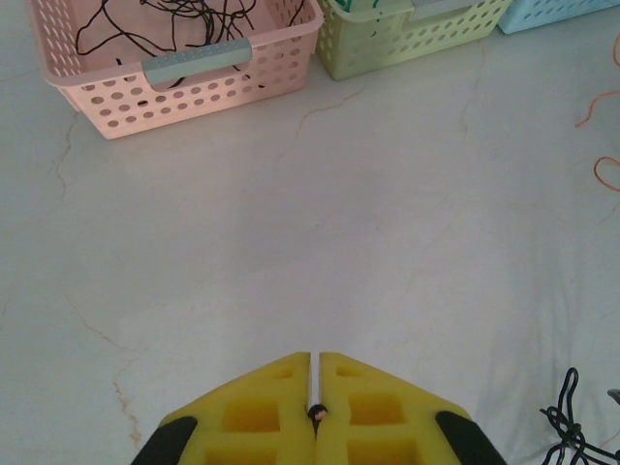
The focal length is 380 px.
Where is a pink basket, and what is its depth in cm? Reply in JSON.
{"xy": [126, 102], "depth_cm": 29.6}
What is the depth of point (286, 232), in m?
0.320
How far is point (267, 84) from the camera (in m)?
0.344
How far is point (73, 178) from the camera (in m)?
0.323
